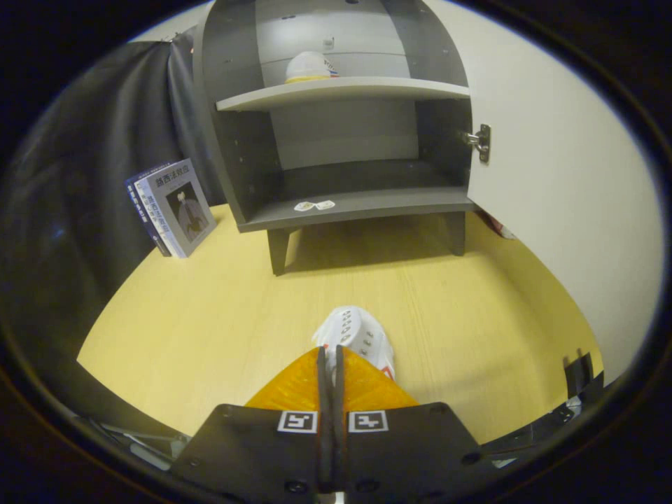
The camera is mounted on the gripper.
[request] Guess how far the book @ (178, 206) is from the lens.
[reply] 17.2 in from the camera.
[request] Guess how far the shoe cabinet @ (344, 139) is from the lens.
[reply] 19.6 in from the camera.
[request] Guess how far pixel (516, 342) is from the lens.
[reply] 8.4 in from the camera.
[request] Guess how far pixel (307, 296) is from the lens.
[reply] 13.2 in from the camera.
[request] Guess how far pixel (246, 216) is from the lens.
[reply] 11.7 in from the camera.
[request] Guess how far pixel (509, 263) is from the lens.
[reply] 13.4 in from the camera.
